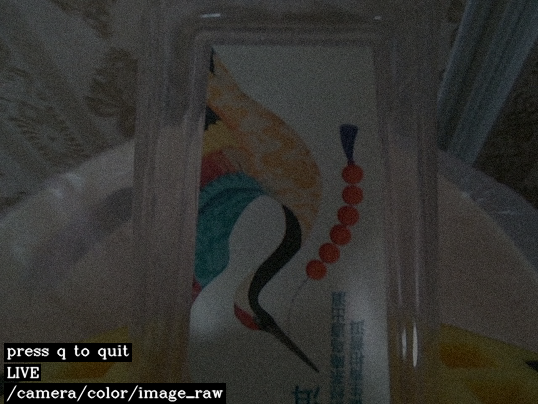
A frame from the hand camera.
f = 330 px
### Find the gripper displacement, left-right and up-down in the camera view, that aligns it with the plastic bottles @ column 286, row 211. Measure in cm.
Right by 0.2 cm / up by 4.2 cm

